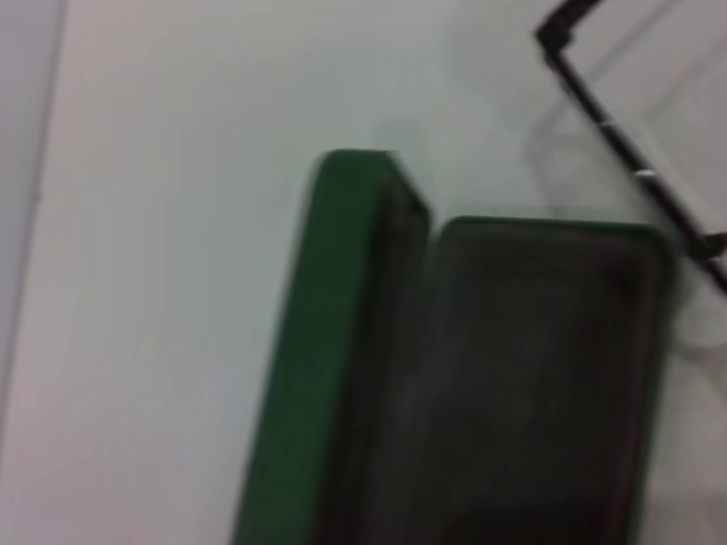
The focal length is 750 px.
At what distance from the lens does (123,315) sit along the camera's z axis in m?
0.30

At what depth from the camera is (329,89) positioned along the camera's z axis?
0.27 m

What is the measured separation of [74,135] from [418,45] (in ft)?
0.54

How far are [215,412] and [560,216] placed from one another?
13.5 centimetres

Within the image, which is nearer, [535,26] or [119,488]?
[535,26]

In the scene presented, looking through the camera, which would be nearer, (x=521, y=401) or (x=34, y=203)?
(x=521, y=401)

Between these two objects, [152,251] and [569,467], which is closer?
[569,467]

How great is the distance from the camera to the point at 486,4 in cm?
24.4

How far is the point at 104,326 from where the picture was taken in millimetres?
301

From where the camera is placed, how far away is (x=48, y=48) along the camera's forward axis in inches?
13.10

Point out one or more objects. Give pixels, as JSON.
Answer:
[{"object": "open green case", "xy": [325, 367]}]

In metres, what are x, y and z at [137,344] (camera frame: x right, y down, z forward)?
(-0.087, 0.028, 0.290)

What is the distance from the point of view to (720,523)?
7.19 inches

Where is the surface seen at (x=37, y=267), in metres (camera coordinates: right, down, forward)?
(-0.141, -0.002, 0.325)

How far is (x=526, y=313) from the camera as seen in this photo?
20.4 centimetres

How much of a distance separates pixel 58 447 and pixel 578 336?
8.41 inches

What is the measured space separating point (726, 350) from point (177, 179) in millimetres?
202

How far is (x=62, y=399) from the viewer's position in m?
0.31
